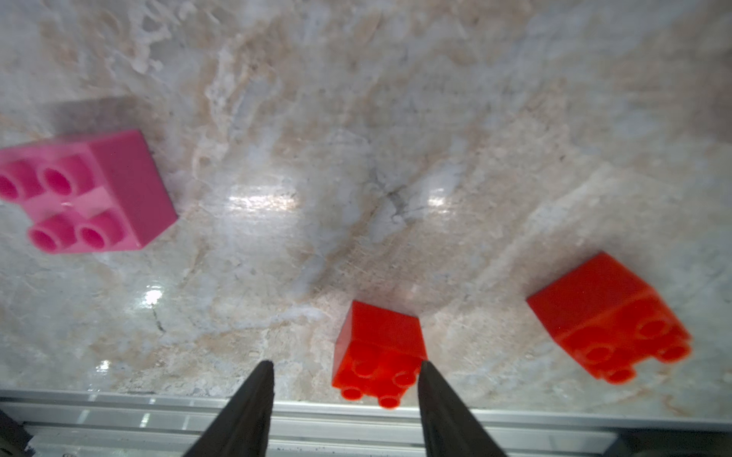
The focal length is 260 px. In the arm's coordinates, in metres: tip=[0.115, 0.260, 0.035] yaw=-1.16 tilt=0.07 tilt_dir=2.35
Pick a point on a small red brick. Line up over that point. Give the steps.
Small red brick: at (378, 353)
Going straight down, the gripper lands at: (352, 365)
Gap right in the image ≈ 0.010 m
Gap up in the image ≈ 0.005 m
Image right, in the arm's axes = (cos(yaw), sin(yaw)) = (cos(-1.16), sin(-1.16)) = (0.399, -0.917)
Image up, in the arm's axes = (-sin(yaw), cos(yaw)) = (0.917, 0.399)
Move = gap right × image right + gap up × image up = 0.010 × (0.399, -0.917) + 0.005 × (0.917, 0.399) = (0.009, -0.007) m
Target = tip + move = (0.115, 0.260) + (0.009, -0.007) = (0.124, 0.253) m
Distance to move = √(0.009² + (-0.007)²) = 0.011 m
Lined up already (within 0.02 m)? 0.011 < 0.02, so yes
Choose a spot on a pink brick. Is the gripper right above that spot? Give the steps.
Pink brick: at (82, 193)
Going straight down, the gripper lands at: (352, 365)
Gap right in the image ≈ -0.075 m
Gap up in the image ≈ 0.064 m
Image right, in the arm's axes = (cos(yaw), sin(yaw)) = (cos(-1.16), sin(-1.16)) = (0.399, -0.917)
Image up, in the arm's axes = (-sin(yaw), cos(yaw)) = (0.917, 0.399)
Move = gap right × image right + gap up × image up = -0.075 × (0.399, -0.917) + 0.064 × (0.917, 0.399) = (0.029, 0.094) m
Target = tip + move = (0.115, 0.260) + (0.029, 0.094) = (0.144, 0.354) m
Distance to move = √(0.029² + 0.094²) = 0.098 m
Lined up (within 0.02 m)? 0.098 ≥ 0.02, so no
